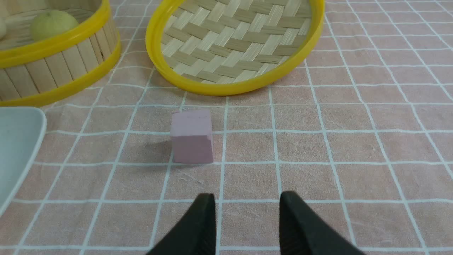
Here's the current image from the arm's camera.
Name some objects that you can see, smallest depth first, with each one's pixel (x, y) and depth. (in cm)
1. pink block: [191, 135]; 26.0 cm
2. white bowl: [22, 129]; 30.5 cm
3. yellow bamboo basket: [50, 70]; 33.9 cm
4. pale green bun: [50, 23]; 37.2 cm
5. yellow bamboo basket: [209, 47]; 40.9 cm

